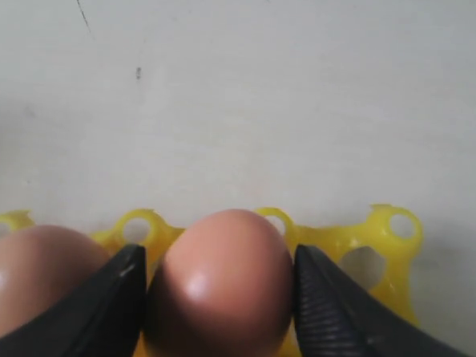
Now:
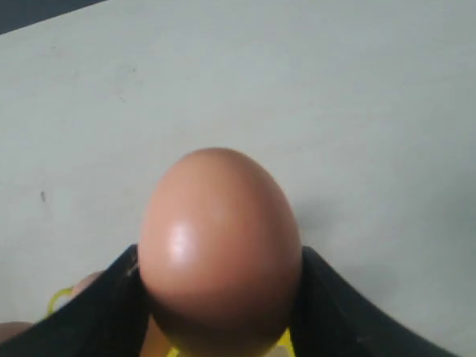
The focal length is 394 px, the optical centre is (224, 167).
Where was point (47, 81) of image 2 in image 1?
out of view
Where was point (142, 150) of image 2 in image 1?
[266, 67]
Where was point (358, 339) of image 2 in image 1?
on the gripper
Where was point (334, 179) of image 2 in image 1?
out of view
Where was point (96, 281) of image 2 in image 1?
on the gripper
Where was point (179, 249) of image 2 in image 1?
moved
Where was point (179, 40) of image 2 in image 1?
out of view
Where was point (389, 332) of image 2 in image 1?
on the gripper
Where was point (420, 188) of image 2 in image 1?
out of view
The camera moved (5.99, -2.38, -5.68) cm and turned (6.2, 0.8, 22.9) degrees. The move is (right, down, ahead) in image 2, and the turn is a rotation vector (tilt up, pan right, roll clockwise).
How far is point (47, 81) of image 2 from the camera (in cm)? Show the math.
Same point in image 1: out of view, so can't triangulate
Depth: about 32.2 cm
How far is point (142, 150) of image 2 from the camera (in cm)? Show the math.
Same point in image 1: (266, 67)
Lens distortion: small
Corrected for the turn = (266, 67) rotated by (-6.2, -0.8, -22.9) degrees = (227, 103)
Disparity in x = 227 - 142 = 85 px
Pixels from centre = 227 - 224 = 3 px
Depth = (focal length * move right - pixels from centre * move ahead) / disparity = (394 * 5.99 - 3 * (-5.68)) / 85 = (2360.06 - (-17.04)) / 85 = 2377.1 / 85 = 28.0 cm
